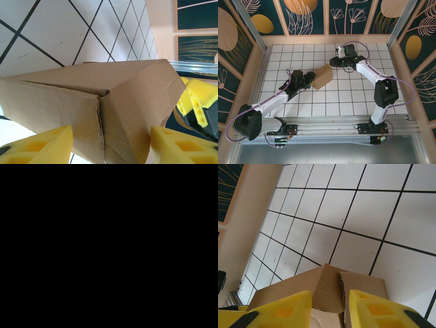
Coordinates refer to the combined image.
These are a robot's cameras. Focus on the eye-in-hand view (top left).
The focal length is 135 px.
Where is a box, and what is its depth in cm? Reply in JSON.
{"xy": [129, 99], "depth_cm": 8.8}
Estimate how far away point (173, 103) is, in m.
0.140
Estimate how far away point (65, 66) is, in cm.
23.6
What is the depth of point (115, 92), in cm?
8.0
